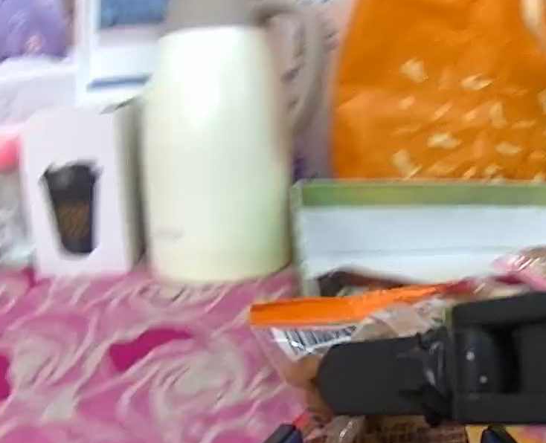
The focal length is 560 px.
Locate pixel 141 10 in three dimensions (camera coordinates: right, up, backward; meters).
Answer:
(-0.136, 0.206, -0.508)

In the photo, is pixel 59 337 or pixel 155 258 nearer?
pixel 59 337

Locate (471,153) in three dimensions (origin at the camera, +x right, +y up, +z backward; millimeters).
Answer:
(179, 66, -485)

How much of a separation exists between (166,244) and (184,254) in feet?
0.065

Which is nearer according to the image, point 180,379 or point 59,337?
point 180,379

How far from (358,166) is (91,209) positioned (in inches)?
9.26

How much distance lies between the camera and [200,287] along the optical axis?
0.442 m

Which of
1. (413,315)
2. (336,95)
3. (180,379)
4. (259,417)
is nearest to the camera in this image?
(413,315)

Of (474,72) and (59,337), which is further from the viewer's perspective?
(474,72)

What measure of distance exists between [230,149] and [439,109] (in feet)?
0.613

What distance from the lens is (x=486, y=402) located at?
71 mm

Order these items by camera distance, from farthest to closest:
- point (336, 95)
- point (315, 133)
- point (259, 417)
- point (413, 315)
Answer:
point (315, 133)
point (336, 95)
point (259, 417)
point (413, 315)

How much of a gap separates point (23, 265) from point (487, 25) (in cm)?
48.1

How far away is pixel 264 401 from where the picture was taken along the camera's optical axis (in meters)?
0.299

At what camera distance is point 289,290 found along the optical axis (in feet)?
1.414

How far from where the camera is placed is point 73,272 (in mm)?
481

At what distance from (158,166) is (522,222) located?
32.5cm

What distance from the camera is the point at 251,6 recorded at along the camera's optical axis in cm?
42.8

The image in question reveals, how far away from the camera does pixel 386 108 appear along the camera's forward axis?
462mm

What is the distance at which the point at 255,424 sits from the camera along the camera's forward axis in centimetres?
27.9

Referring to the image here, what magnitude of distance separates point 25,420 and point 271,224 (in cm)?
25.2

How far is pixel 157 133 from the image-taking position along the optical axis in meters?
0.445

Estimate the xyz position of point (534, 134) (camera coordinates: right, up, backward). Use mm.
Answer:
(249, 92, -493)
